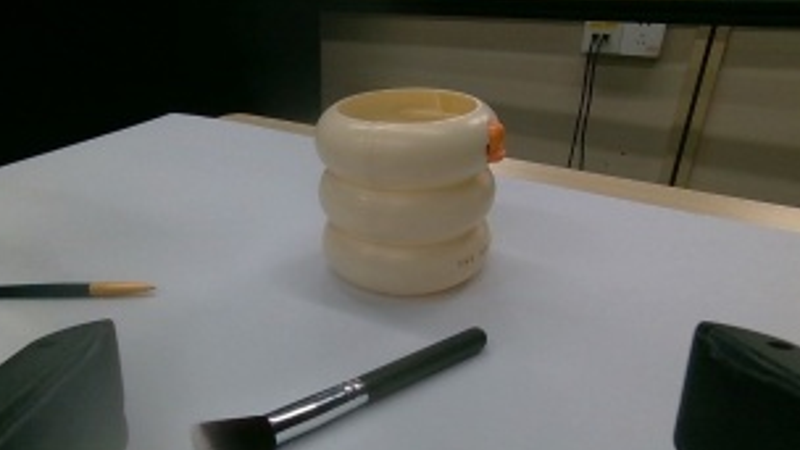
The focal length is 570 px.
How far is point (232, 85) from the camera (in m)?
1.213
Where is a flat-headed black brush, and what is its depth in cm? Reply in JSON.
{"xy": [232, 440], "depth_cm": 22.1}
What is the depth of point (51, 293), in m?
0.347
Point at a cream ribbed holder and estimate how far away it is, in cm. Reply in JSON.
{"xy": [406, 138], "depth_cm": 28.0}
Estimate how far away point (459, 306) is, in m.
0.322
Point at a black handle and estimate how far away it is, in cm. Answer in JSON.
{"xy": [456, 348], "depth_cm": 27.4}
